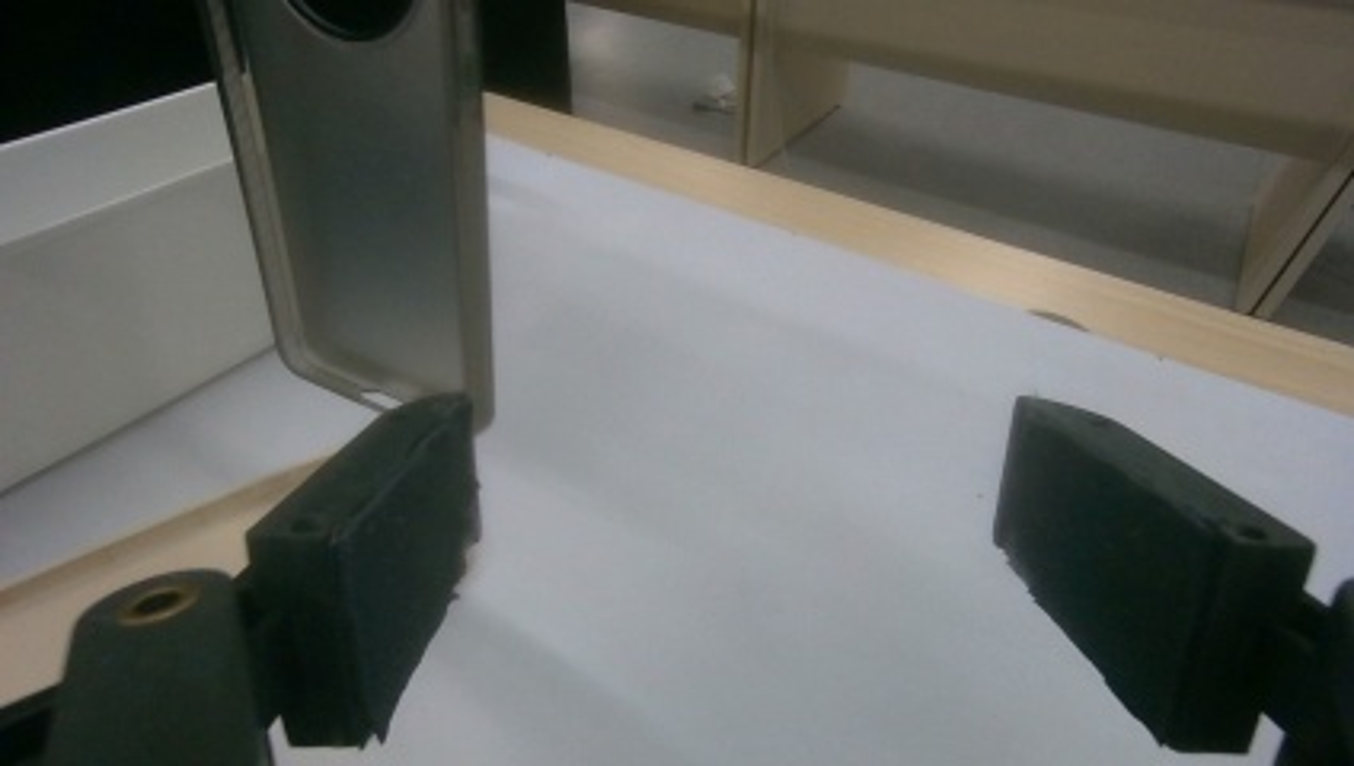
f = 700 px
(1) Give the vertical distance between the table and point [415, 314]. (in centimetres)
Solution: 10.5 cm
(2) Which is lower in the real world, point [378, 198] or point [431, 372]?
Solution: Point [431, 372]
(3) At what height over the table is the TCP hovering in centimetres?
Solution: 14.0 cm
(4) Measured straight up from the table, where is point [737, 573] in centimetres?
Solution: 0.0 cm
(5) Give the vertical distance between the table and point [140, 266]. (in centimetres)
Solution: 6.7 cm
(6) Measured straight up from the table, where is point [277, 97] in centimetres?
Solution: 15.6 cm
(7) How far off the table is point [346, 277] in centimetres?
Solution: 10.9 cm
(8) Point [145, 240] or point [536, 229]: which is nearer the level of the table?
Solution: Point [536, 229]
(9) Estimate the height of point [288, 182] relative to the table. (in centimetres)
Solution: 13.4 cm
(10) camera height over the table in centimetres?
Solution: 22.2 cm
